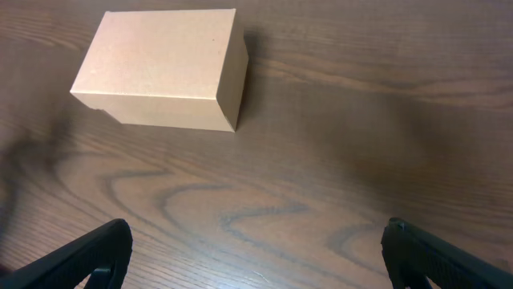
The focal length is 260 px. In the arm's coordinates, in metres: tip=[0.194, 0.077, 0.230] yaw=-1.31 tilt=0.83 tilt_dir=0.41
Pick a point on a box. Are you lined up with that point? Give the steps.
Box: at (161, 76)
Where the gripper would land if lowered straight down: (287, 246)
Offset right in the image ~ -0.134 m
Offset up in the image ~ 0.185 m
Image right, in the arm's axes = (cos(yaw), sin(yaw)) = (cos(-1.31), sin(-1.31)) = (0.258, -0.966)
Image up, in the arm's axes = (-sin(yaw), cos(yaw)) = (0.966, 0.258)
Move = offset right * image right + offset up * image up = -0.134 * (0.258, -0.966) + 0.185 * (0.966, 0.258) = (0.144, 0.177) m
Target = tip + move = (0.194, 0.077) + (0.144, 0.177) = (0.338, 0.254) m
Length of the move = sqrt(0.144**2 + 0.177**2) = 0.228 m
Lined up (within 0.02 m)? 0.228 >= 0.02, so no
